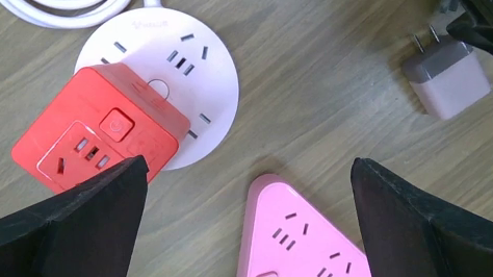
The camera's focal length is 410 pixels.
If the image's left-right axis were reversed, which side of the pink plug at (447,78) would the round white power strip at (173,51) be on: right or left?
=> right
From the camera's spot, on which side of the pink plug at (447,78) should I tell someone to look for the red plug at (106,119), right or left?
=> left
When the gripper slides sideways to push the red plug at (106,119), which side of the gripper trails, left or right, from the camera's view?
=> right
